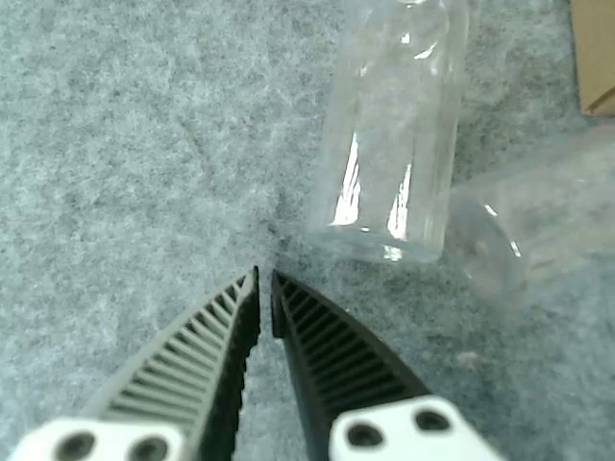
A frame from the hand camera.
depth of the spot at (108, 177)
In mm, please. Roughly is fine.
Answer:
Depth: 154mm.
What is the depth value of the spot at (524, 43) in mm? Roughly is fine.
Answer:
It's roughly 156mm from the lens.
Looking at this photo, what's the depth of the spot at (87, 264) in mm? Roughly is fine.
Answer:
Close to 148mm.
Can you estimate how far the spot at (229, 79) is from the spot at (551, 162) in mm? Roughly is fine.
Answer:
I get 116mm.
